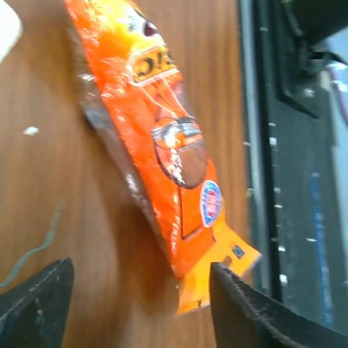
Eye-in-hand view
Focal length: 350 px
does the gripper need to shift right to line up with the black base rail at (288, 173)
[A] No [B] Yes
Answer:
B
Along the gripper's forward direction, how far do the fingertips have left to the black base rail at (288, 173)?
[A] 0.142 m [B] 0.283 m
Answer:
A
